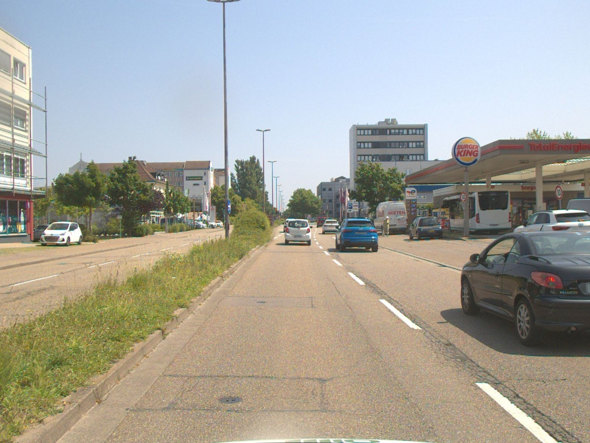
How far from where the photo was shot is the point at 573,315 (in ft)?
21.1

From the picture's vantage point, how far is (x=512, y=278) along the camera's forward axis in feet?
26.2

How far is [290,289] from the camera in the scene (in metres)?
13.5

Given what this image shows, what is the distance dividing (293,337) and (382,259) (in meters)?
16.5

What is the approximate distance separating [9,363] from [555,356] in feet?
18.3

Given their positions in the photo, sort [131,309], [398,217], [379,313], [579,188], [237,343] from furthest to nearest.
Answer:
1. [579,188]
2. [398,217]
3. [379,313]
4. [131,309]
5. [237,343]

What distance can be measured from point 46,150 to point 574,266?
45.1 metres

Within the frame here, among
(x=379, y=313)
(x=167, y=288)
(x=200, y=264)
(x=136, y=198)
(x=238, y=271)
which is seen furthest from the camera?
(x=136, y=198)

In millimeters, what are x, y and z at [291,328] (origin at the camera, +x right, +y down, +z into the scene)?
(-46, 1471, 8603)

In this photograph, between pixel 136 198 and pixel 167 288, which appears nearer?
pixel 167 288

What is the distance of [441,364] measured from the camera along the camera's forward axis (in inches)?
261

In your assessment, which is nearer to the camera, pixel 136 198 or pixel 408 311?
pixel 408 311

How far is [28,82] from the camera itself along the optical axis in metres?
45.5

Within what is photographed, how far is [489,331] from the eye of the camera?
8.51 meters

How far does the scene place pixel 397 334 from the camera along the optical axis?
8296 millimetres

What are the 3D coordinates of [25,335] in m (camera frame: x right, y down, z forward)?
(-3.06, 1.23, 6.82)

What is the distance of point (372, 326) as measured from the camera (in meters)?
8.80

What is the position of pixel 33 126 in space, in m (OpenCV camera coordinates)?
(-20.24, -7.02, 46.18)

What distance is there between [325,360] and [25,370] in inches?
130

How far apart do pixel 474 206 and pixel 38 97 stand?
33.0 m

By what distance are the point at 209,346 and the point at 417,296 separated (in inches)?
245

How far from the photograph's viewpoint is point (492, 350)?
7162mm
